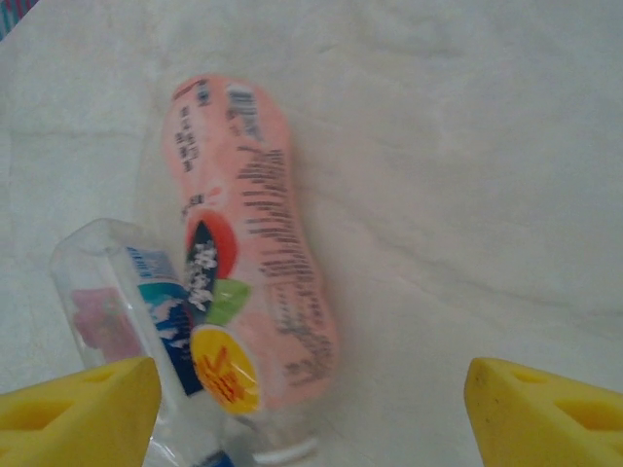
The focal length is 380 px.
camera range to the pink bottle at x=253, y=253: 0.173 m
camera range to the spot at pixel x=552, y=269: 0.193 m
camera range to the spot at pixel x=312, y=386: 0.167 m
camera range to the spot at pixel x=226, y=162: 0.187 m
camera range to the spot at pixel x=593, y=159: 0.198 m
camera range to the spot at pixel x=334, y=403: 0.208 m
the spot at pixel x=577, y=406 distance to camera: 0.070 m
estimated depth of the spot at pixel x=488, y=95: 0.219 m
